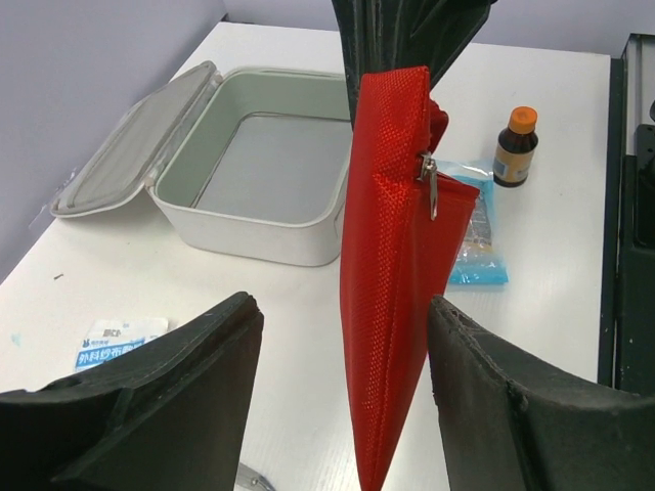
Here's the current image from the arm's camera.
Please estimate how far the red pouch at (410,205) lies ahead of the gripper tips along its pointing axis. No need to be exact. 8mm
Horizontally speaking, is the red pouch at (410,205) right of the tool tip? yep
